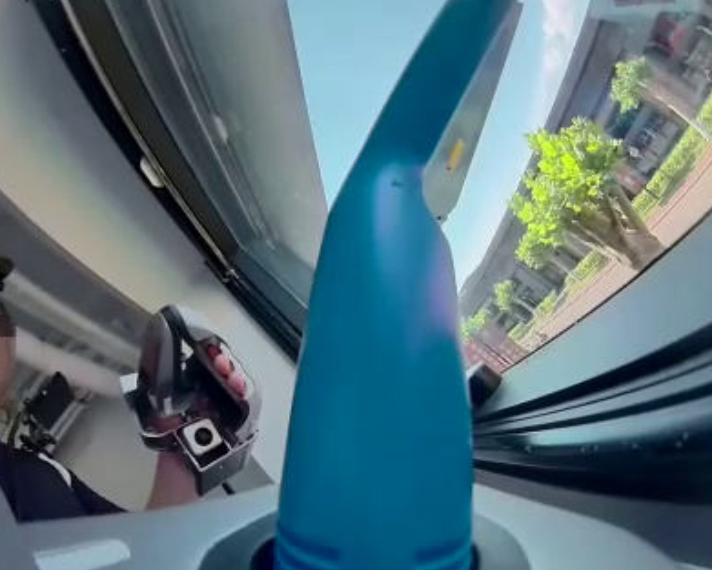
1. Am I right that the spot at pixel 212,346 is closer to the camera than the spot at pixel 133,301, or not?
yes
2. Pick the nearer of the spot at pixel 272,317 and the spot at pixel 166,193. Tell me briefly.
the spot at pixel 166,193
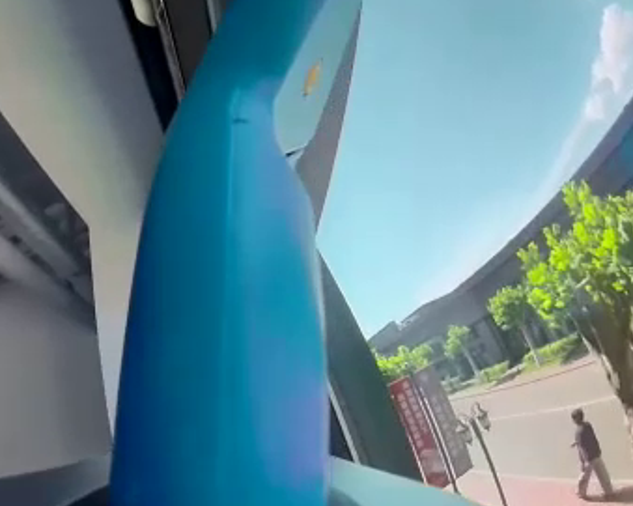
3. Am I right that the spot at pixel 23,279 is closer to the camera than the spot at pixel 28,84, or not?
no
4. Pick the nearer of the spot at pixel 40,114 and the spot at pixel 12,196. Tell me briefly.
the spot at pixel 40,114
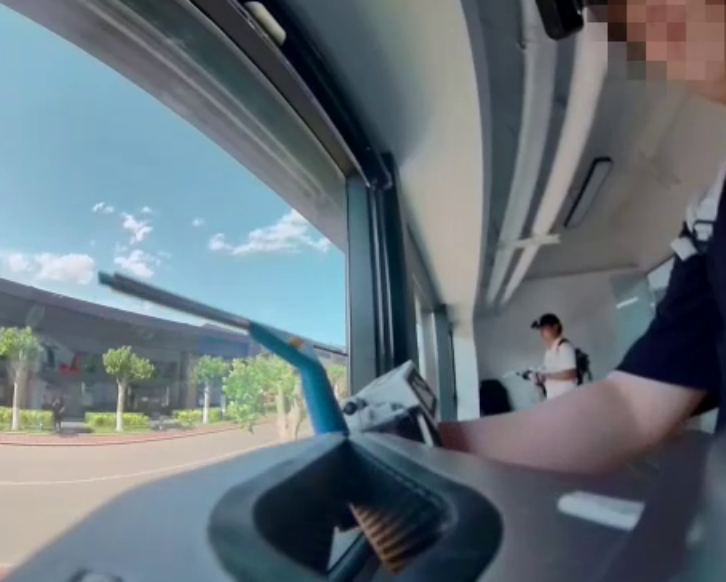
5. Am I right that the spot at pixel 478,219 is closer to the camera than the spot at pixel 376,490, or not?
no
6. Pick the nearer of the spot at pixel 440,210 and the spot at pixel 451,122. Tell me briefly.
the spot at pixel 451,122
